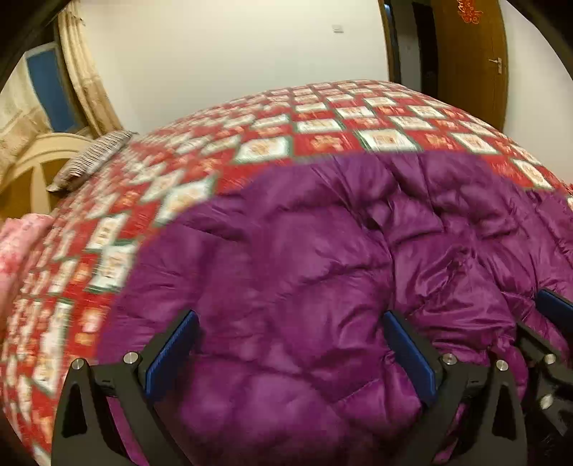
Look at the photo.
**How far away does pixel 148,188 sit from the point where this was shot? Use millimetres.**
364

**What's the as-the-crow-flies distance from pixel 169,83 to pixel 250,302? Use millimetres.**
2136

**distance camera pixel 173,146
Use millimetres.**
518

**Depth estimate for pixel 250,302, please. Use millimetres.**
133

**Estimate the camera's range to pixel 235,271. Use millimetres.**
156

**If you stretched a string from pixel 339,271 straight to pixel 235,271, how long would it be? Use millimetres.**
74

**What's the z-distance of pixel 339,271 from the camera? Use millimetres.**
129

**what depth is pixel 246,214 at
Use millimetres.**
187

